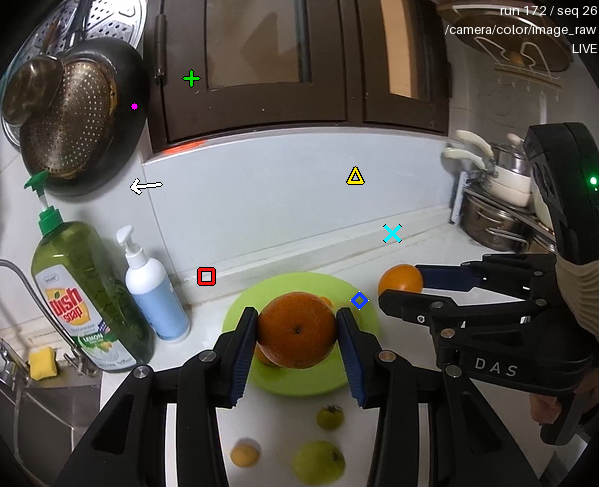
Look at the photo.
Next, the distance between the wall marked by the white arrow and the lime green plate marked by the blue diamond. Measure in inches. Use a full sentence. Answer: Taking depth into account, the wall marked by the white arrow and the lime green plate marked by the blue diamond are 14.8 in apart.
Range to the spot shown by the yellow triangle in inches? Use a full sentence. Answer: The spot shown by the yellow triangle lies at roughly 15.6 in from the camera.
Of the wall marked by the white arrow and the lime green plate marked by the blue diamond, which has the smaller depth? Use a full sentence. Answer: In the depth comparison of the wall marked by the white arrow and the lime green plate marked by the blue diamond, the closer one is the wall.
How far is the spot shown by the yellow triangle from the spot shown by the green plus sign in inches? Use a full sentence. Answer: The vector from the spot shown by the yellow triangle to the spot shown by the green plus sign has a length of 13.2 in.
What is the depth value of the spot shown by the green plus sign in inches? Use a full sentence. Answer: The estimated depth of the spot shown by the green plus sign from the camera is 10.1 in.
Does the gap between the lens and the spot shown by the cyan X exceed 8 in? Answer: yes
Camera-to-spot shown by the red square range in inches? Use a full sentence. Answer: From where the picture was taken, the spot shown by the red square is about 14.5 in away.
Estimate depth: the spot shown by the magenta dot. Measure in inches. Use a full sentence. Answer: The range from the camera to the spot shown by the magenta dot is 7.2 in.
